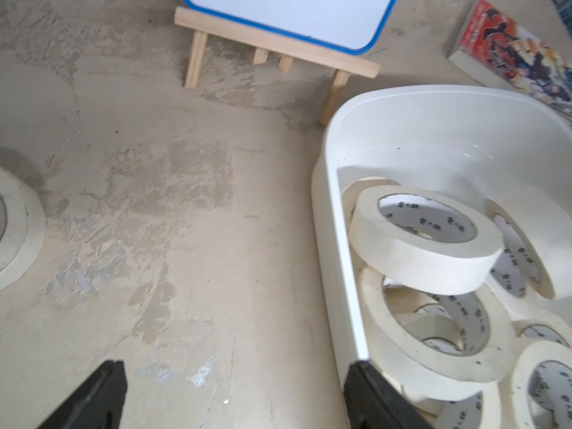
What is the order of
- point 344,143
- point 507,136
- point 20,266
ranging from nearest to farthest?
point 20,266 → point 344,143 → point 507,136

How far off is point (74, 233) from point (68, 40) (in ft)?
0.734

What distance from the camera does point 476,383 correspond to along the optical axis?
22.2 centimetres

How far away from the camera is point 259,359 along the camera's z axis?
295 mm

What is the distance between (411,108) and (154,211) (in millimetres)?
301

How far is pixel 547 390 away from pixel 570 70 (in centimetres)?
48.8

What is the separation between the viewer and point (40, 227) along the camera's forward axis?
0.793 ft

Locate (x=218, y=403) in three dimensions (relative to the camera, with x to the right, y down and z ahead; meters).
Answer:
(-0.066, 0.170, 0.272)

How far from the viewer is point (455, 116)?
377 millimetres

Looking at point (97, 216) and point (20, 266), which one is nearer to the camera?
point (20, 266)

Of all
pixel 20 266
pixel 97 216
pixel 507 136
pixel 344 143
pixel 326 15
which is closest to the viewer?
pixel 20 266

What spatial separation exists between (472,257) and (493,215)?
155 millimetres

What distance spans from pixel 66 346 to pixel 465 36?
657mm

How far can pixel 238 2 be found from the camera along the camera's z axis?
28.0cm

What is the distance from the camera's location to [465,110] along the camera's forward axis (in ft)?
1.217

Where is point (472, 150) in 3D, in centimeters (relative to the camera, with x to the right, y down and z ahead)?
(25.0, -8.3, 44.4)

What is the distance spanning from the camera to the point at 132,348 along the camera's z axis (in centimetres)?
25.7

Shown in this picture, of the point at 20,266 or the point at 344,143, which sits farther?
the point at 344,143

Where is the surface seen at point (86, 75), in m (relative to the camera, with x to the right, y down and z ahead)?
(-0.233, -0.152, 0.302)

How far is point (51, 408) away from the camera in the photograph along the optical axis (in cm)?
22.4

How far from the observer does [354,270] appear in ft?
0.935

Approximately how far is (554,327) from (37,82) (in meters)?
0.627

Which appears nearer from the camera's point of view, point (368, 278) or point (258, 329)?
point (368, 278)
